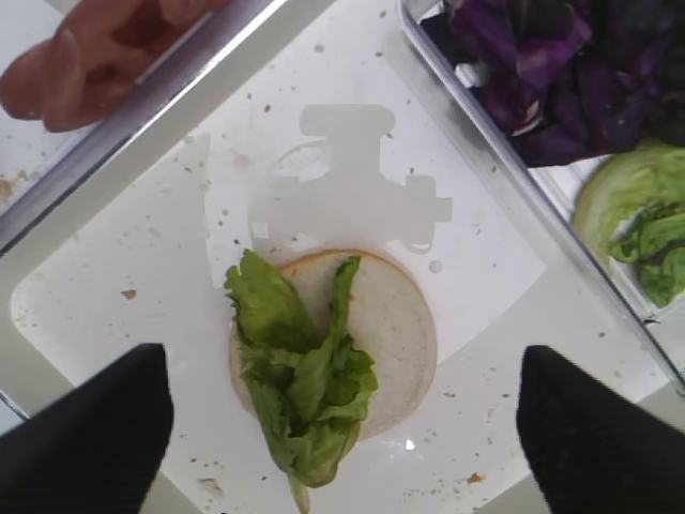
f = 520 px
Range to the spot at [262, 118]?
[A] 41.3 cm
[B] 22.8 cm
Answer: [B] 22.8 cm
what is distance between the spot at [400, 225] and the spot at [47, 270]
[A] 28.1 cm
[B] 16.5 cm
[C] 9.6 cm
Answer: [B] 16.5 cm
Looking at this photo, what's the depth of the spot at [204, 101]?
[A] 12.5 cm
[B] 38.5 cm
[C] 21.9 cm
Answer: [C] 21.9 cm
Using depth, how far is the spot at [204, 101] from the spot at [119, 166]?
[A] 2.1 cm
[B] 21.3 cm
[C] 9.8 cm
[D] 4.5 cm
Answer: [D] 4.5 cm
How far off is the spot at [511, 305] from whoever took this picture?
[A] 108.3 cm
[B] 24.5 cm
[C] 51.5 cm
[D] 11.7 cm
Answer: [B] 24.5 cm
